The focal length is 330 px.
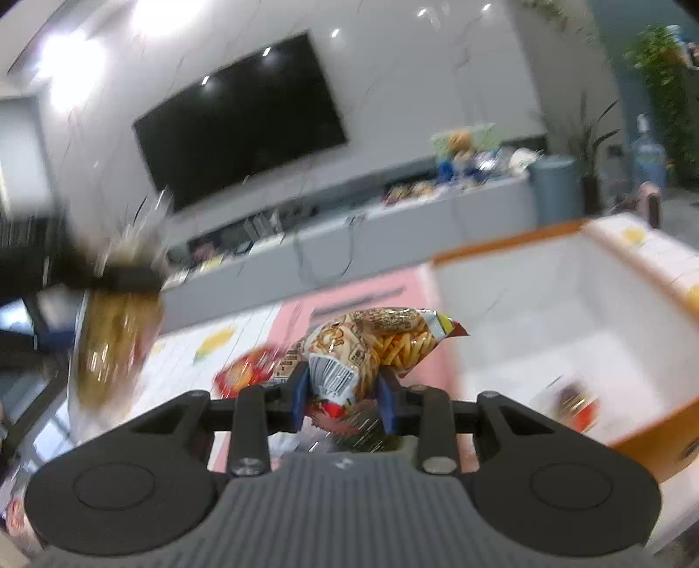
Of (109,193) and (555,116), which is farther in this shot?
(109,193)

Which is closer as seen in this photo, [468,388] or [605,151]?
[468,388]

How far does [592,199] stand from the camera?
1440 mm

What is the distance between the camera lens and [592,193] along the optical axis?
142.8 cm

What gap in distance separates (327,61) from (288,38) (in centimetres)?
25.6

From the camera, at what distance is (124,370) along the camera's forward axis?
12.9cm

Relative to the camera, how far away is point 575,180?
121.0cm

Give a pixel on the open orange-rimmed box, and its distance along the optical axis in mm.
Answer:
(546,315), 373 mm

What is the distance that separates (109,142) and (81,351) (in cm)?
239.2

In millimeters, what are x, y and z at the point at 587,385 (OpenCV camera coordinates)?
(246, 93, 258)

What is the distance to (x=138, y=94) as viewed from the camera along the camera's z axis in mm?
1496

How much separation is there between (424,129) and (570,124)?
98.3 centimetres

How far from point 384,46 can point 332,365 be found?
73.85 inches

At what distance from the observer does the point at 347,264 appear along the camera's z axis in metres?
1.695

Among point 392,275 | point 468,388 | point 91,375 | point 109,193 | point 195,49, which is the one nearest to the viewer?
point 91,375

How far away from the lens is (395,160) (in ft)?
5.552

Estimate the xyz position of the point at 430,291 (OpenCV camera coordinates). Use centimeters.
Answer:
(14.3, -0.5, 54.3)

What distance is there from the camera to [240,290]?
1.788 metres
